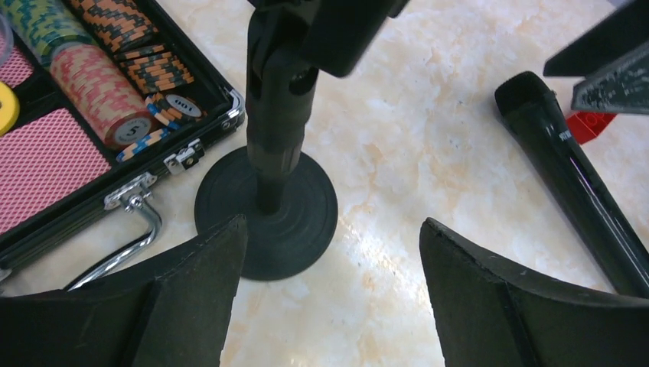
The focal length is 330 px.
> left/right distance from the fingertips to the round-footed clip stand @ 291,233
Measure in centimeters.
The lateral offset of the round-footed clip stand @ 291,233 from the gripper fingertips is 2.9 cm left.
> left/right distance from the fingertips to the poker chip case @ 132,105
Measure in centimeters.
The lateral offset of the poker chip case @ 132,105 from the gripper fingertips is 13.6 cm left.
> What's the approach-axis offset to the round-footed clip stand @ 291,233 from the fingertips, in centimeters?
The along-axis distance from the fingertips to the round-footed clip stand @ 291,233 works out to 5.1 cm.
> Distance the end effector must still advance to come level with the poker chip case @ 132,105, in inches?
The forward offset of the poker chip case @ 132,105 from the gripper's fingertips along the gripper's pointing direction is 4.1 in.
